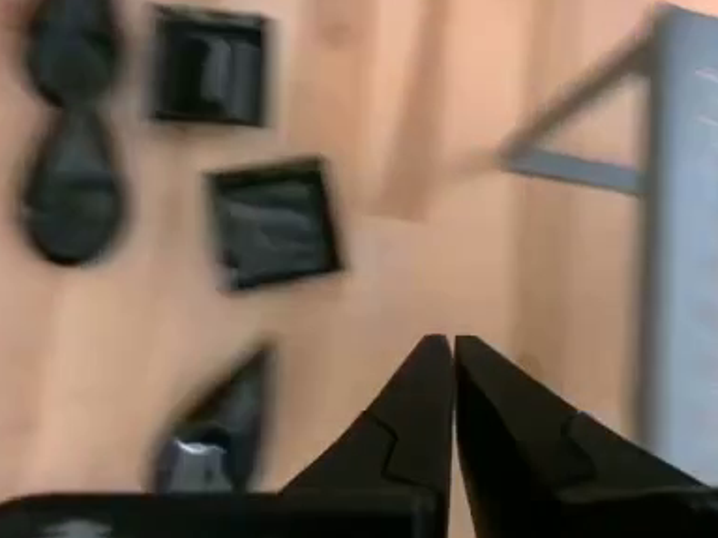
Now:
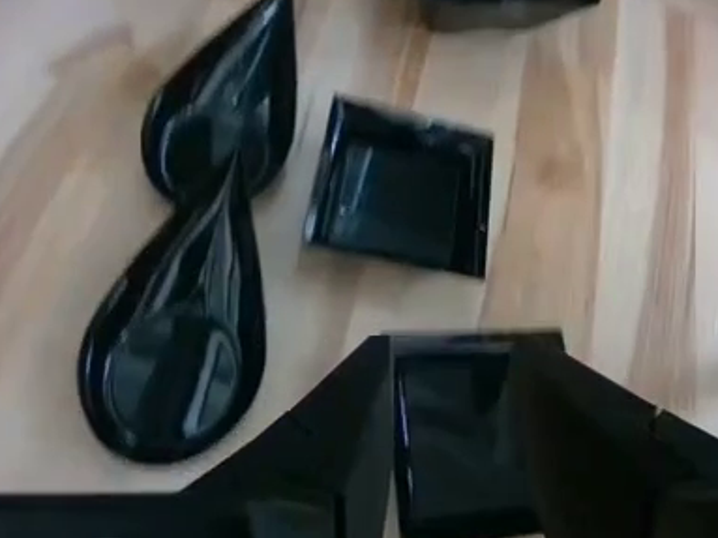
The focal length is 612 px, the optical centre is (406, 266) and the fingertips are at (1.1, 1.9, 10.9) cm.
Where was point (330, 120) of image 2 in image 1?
[151, 23]
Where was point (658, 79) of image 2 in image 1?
out of view
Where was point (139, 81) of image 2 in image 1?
[3, 10]
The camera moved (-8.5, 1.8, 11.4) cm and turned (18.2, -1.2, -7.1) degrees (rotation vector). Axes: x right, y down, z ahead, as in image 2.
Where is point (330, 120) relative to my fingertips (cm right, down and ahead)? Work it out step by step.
Same point in image 1: (151, 23)
Lens distortion: small
Corrected for the turn = (151, 23) rotated by (-18.2, 1.2, 7.1) degrees = (202, 204)
Shift in x = 202 - 330 = -128 px
Pixels from centre = 202 - 406 = -204 px
Depth = (focal length * move right - pixels from centre * move ahead) / shift = (612 * (-8.5) - (-204) * 11.4) / (-128) = (-5202 - (-2325.6)) / (-128) = -2876.4 / (-128) = 22.5 cm
Right of the camera = (x - centre x) * depth / focal length = (330 - 406) * 22.5 / 612 = -2.8 cm
Down from the camera = (y - centre y) * depth / focal length = (120 - 266) * 22.5 / 612 = -5.4 cm
Offset = (right, down, depth) - fingertips = (-2.8, -5.4, 22.5) - (1.1, 1.9, 10.9) = (-3.9, -7.3, 11.6) cm
If I closed now, would that point be between the fingertips? no
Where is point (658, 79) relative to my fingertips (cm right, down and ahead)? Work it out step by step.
Same point in image 1: out of view, so can't triangulate
Depth ≈ 29.1 cm
Right of the camera = (x - centre x) * depth / focal length = (658 - 406) * 29.1 / 612 = 12.0 cm
Down from the camera = (y - centre y) * depth / focal length = (79 - 266) * 29.1 / 612 = -8.9 cm
Offset = (right, down, depth) - fingertips = (12.0, -8.9, 29.1) - (1.1, 1.9, 10.9) = (10.9, -10.8, 18.2) cm
If I closed now, would that point be between the fingertips? no
